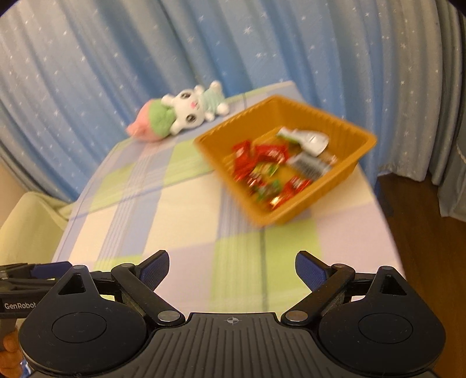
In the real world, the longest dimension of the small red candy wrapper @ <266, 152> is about sixty millimetres.
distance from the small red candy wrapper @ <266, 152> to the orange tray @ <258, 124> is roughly one hundred twelve millimetres
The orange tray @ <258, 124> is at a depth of four hundred forty-six millimetres.
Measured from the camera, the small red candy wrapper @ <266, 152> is three hundred seventy millimetres away.
